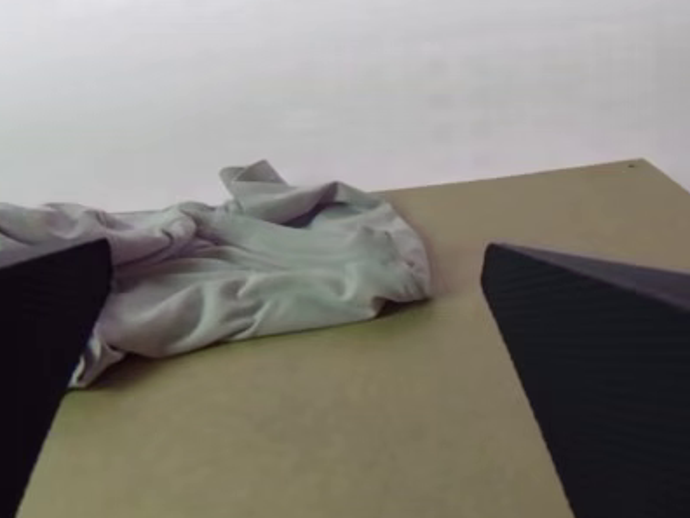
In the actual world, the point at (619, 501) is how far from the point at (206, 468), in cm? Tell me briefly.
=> Somewhere around 23.1 cm.
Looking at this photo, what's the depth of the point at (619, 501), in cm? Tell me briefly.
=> Estimated at 7.3 cm.
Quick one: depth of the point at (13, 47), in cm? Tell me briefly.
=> Its depth is about 53.9 cm.
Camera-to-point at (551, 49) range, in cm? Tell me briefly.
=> Maybe 54.1 cm.
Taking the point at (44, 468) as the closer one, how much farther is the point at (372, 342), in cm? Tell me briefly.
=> About 8.8 cm further away.
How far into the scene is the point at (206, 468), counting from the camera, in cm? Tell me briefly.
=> It's roughly 27.0 cm from the lens.
